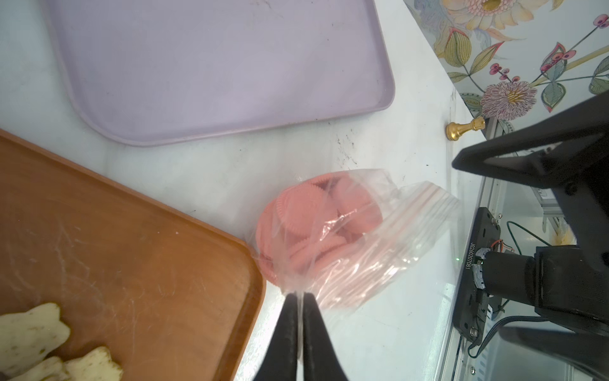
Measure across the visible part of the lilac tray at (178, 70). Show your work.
Physical size ≈ 30.8 cm
Edge pixels: (62, 72), (391, 72)
Size in the image = 391 - 62 = 329 px
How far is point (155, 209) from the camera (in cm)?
14.7
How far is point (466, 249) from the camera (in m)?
0.348
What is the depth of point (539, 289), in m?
0.267
